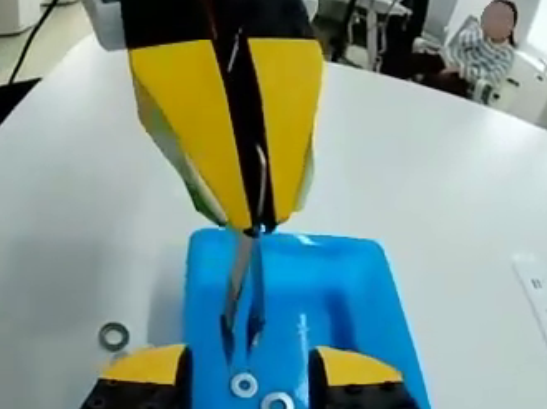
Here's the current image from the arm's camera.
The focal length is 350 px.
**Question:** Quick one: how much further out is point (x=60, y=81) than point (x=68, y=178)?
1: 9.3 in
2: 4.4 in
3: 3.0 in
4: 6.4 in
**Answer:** 2

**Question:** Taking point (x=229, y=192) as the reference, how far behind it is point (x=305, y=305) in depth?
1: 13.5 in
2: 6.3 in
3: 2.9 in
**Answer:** 2

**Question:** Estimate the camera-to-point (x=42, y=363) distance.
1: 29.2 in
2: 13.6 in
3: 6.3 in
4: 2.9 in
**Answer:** 3

